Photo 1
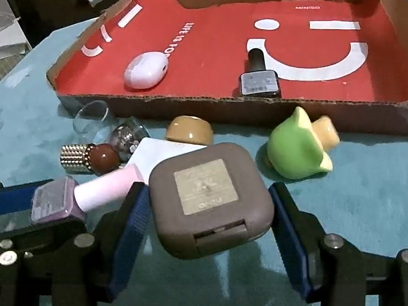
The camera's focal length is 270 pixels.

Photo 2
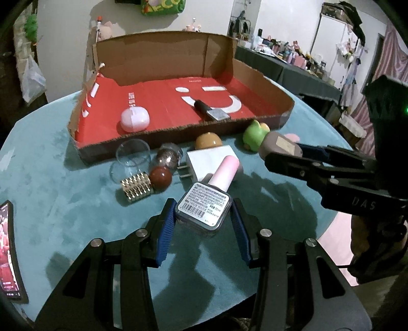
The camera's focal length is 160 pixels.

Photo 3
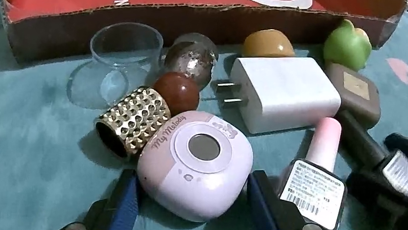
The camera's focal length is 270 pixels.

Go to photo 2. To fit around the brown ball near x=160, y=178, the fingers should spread 25 millimetres.
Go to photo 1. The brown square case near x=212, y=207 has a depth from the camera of 102 millimetres.
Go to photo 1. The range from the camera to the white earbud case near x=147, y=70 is 279 millimetres.
